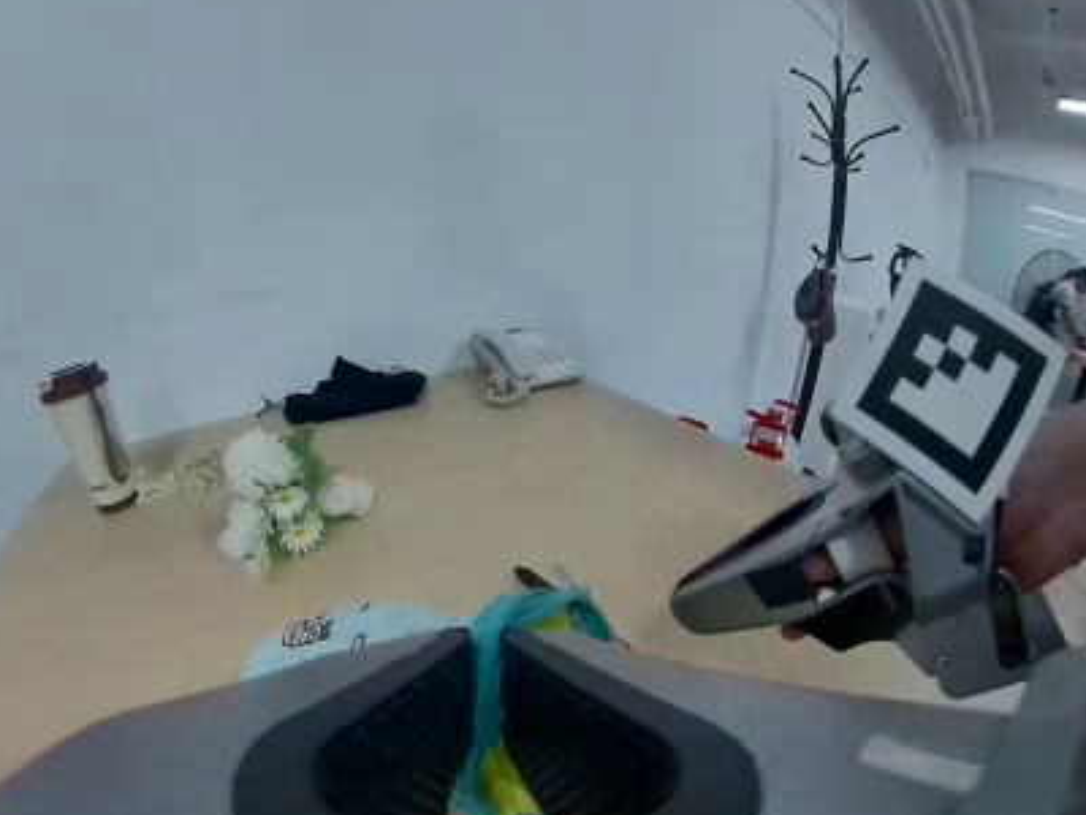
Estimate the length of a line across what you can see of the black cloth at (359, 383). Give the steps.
True size ≈ 25.4 cm
Edge pixels: (286, 397), (420, 373)
Apparent size = √((420 - 286)² + (397 - 373)²) = 136 px
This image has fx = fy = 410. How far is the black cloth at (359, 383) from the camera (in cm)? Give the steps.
Distance from the camera = focal length × true size / apparent size = 410 × 25.4 / 136 = 76.6 cm
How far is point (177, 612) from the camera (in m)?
0.292
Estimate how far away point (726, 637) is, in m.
0.264
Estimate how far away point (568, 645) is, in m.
0.095
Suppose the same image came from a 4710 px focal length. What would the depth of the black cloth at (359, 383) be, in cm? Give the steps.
Distance from the camera = focal length × true size / apparent size = 4710 × 25.4 / 136 = 879.7 cm
